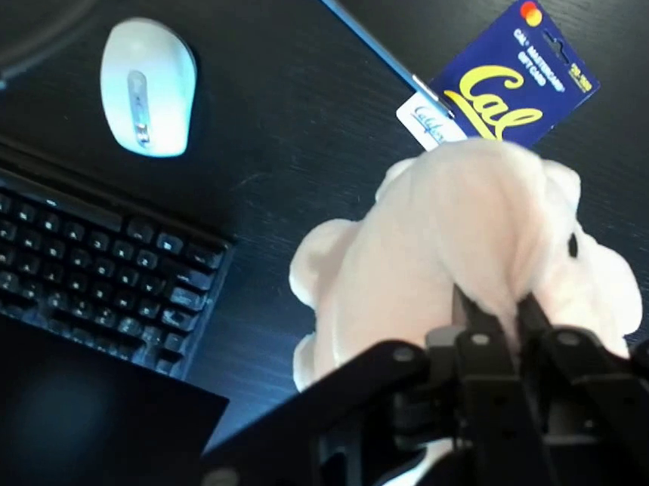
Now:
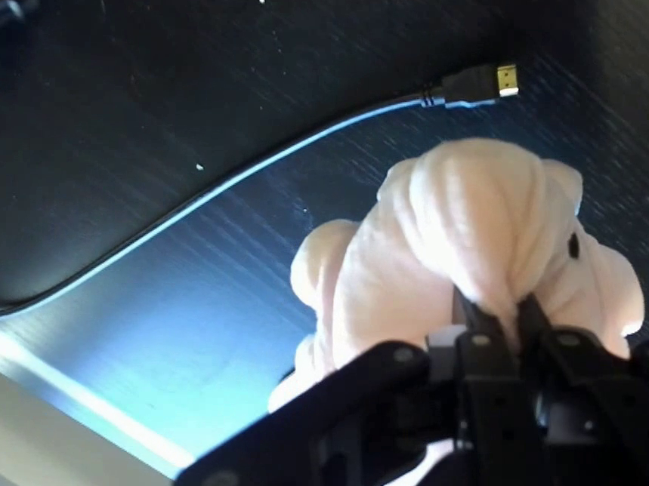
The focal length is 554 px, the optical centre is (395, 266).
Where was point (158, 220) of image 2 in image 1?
hidden
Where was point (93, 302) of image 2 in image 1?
out of view
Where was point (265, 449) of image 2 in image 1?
on the gripper
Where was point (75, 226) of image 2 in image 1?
hidden
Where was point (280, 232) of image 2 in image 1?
hidden
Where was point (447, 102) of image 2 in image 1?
hidden
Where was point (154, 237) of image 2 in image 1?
hidden
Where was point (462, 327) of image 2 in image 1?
moved
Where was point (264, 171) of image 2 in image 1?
hidden
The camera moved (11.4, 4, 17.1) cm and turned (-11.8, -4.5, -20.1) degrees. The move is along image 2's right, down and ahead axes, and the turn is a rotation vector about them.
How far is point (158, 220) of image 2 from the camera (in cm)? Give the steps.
Same point in image 1: hidden, so can't triangulate
Depth ~ 37.1 cm
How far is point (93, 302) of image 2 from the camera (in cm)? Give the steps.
Same point in image 1: out of view, so can't triangulate
Depth ~ 41.9 cm
